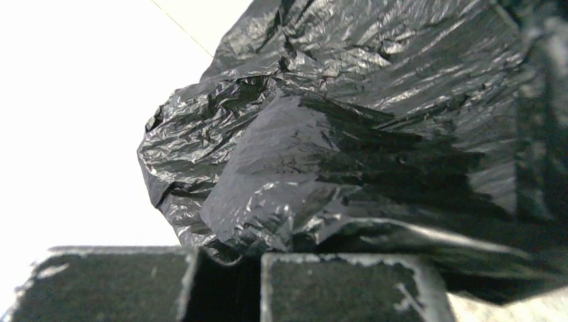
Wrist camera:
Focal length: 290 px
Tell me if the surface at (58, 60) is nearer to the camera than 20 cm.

nope

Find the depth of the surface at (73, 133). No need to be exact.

The surface at (73, 133) lies at roughly 52 cm from the camera.

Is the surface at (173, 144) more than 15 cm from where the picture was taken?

yep

